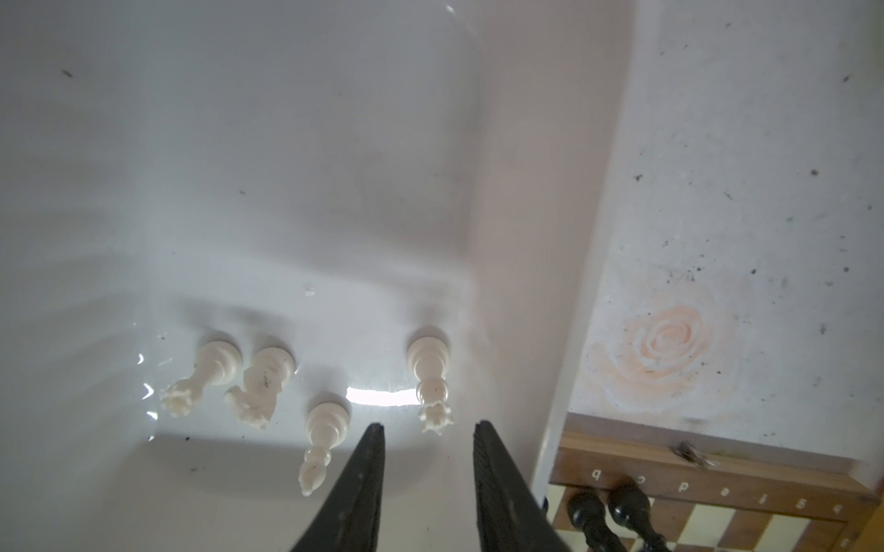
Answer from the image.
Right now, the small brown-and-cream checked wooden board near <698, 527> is 18.3 centimetres from the gripper tips.
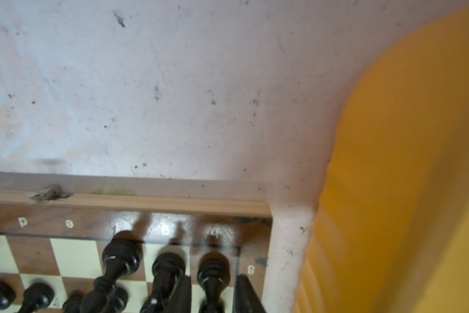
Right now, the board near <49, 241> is 9.1 centimetres from the gripper tips.
